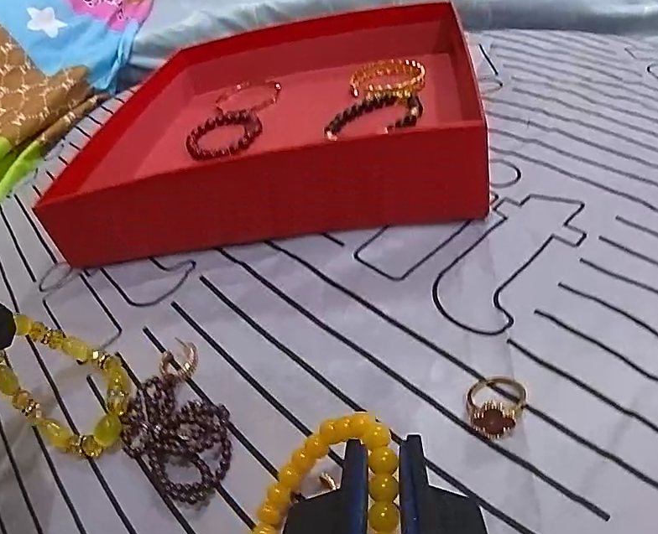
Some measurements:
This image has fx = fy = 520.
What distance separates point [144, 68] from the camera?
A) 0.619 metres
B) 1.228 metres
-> A)
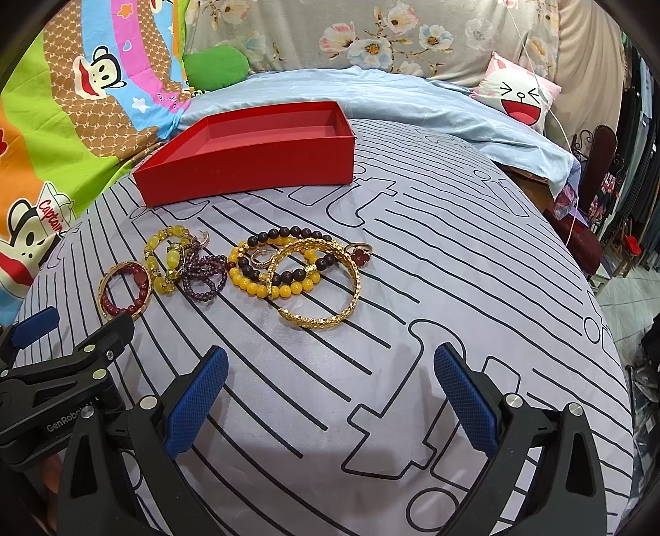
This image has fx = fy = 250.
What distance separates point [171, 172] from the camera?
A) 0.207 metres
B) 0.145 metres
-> A)
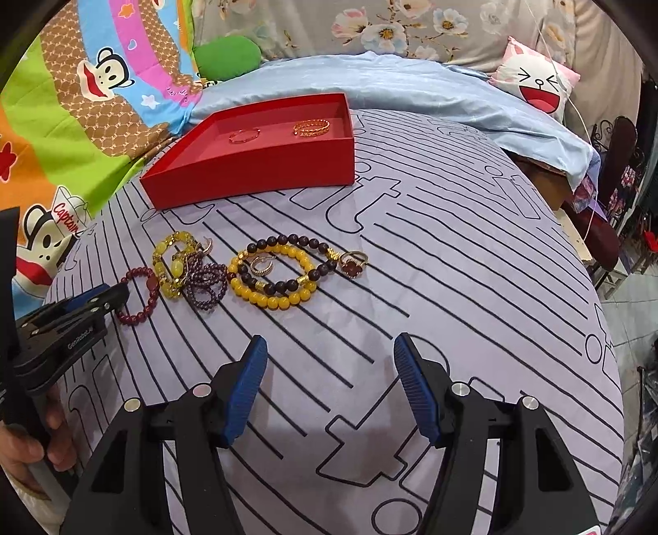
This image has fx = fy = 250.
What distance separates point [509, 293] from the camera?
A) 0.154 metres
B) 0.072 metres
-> A)
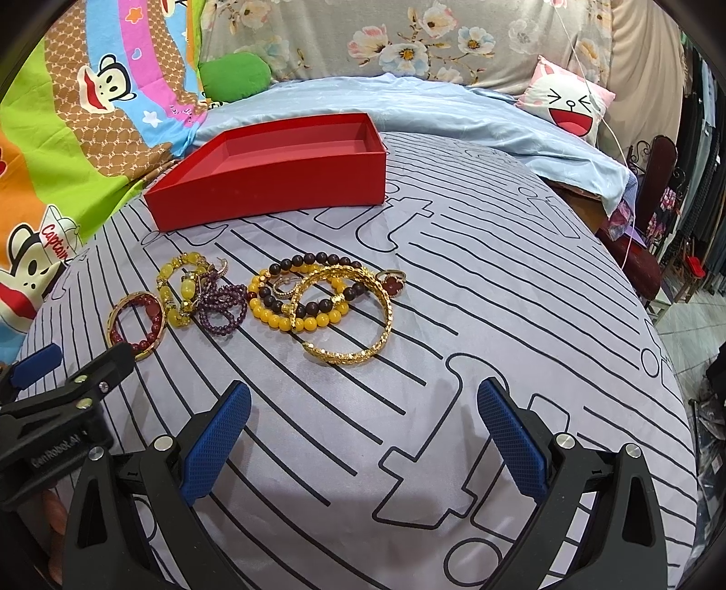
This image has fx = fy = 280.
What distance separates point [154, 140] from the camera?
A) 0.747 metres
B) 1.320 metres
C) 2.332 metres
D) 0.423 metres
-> D)
